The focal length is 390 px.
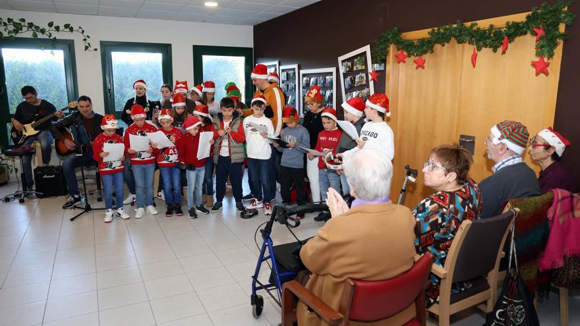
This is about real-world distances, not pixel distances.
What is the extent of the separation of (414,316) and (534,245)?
1.17 meters

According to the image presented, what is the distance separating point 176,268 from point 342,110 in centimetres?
349

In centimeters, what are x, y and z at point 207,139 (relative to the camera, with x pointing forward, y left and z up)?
(479, 101, 28)

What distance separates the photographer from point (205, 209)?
16.8ft

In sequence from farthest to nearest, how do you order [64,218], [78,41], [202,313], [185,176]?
[78,41] > [185,176] > [64,218] > [202,313]

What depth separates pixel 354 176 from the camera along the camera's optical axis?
1.72m

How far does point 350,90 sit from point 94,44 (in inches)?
192

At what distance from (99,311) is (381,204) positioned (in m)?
2.32

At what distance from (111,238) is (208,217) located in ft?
3.82

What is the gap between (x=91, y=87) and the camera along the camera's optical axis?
7332mm

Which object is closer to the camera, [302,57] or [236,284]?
[236,284]

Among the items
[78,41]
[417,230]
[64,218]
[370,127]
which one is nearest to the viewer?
[417,230]

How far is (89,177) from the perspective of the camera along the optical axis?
6902mm

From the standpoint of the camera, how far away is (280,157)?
5684mm

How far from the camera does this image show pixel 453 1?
13.5 feet

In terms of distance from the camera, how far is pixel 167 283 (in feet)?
10.7

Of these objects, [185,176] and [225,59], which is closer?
[185,176]

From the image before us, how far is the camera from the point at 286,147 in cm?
486

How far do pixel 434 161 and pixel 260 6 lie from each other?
199 inches

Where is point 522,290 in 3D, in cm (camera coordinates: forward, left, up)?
(216, -128, -70)

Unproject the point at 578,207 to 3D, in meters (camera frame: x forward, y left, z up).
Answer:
(2.45, -1.80, -0.28)

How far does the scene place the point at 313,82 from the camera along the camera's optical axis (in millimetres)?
6438

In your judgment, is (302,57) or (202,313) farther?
(302,57)
